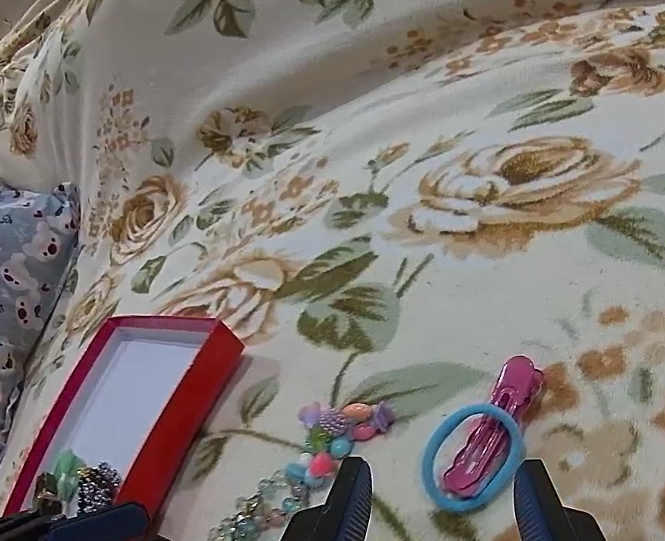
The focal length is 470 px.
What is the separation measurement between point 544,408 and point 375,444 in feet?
0.251

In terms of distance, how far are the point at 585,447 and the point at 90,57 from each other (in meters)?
0.774

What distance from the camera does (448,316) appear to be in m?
0.225

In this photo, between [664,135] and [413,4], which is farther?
[413,4]

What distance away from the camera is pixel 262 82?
0.531m

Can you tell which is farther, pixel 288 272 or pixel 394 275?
pixel 288 272

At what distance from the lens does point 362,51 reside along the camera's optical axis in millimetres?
476

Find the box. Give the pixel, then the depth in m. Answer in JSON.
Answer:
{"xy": [200, 391], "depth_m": 0.273}

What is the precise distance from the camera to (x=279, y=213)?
0.439 metres

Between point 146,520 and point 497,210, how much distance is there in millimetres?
254

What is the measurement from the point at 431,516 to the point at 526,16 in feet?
1.494

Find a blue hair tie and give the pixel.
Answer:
[475, 456]

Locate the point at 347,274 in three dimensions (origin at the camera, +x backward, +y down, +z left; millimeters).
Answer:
(-306, 2, -10)

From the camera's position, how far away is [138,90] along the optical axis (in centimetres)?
59.6

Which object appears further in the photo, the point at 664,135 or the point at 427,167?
the point at 427,167

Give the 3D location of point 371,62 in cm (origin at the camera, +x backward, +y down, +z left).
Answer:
(-48.2, -23.0, -3.2)

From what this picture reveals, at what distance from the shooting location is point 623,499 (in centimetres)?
11.7

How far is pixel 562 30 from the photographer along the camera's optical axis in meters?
0.369

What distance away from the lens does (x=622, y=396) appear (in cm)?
14.3
